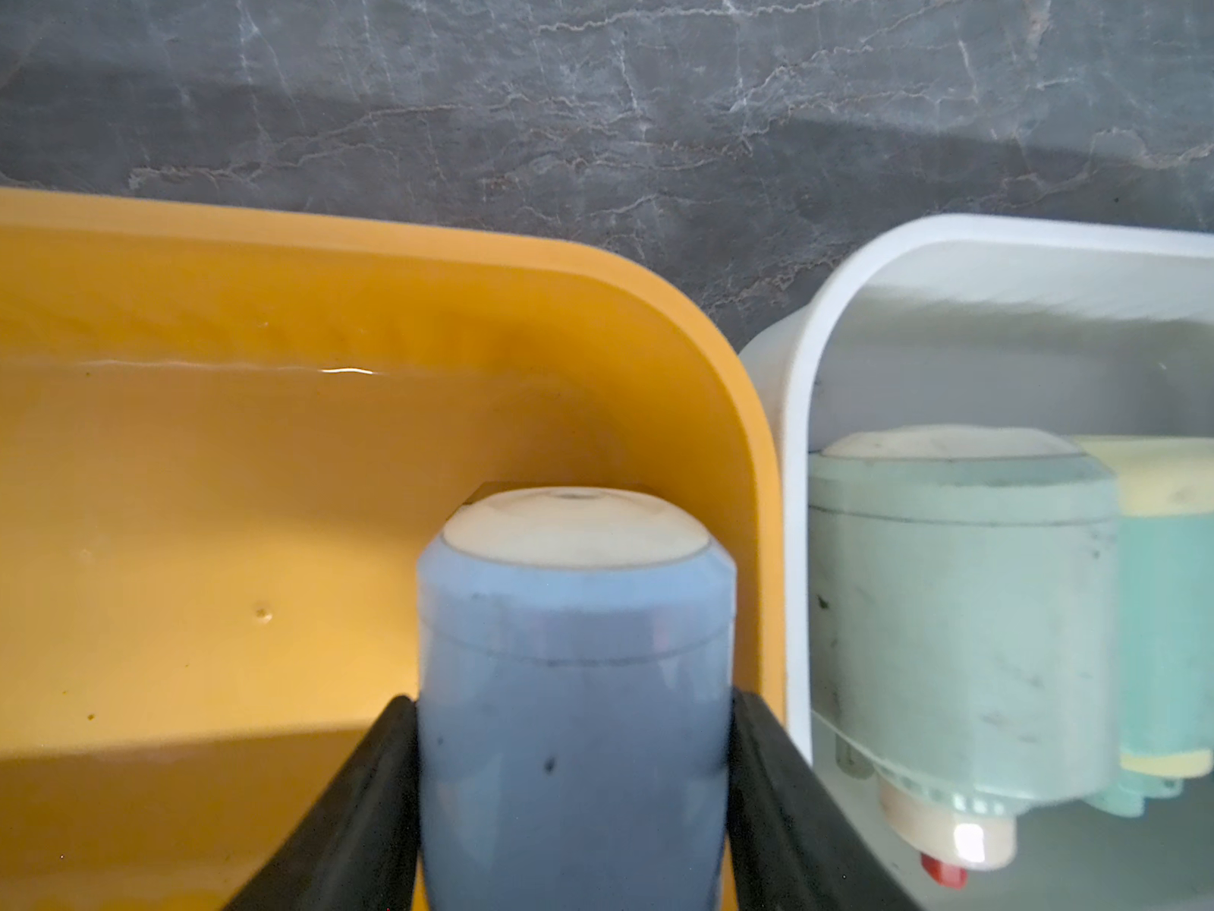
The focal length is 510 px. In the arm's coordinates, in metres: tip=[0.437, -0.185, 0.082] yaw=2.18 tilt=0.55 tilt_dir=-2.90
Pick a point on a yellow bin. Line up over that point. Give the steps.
Yellow bin: pixel (173, 415)
Where the gripper would land: (566, 729)
Offset right in the picture ≈ -0.096 m
Offset up in the picture ≈ 0.060 m
Picture right, in the arm's axes = (cos(yaw), sin(yaw)) = (cos(2.18), sin(2.18)) = (-0.572, 0.820)
Picture up, in the arm's axes = (-sin(yaw), cos(yaw)) = (-0.820, -0.572)
Move = offset right · picture right + offset up · picture up = -0.096 · (-0.572, 0.820) + 0.060 · (-0.820, -0.572) = (0.006, -0.113) m
Goal = tip + move = (0.437, -0.185) + (0.006, -0.113) = (0.443, -0.298) m
Distance to move = √(0.006² + (-0.113)²) = 0.113 m
Lined up already (within 0.02 m)? 0.113 ≥ 0.02, so no
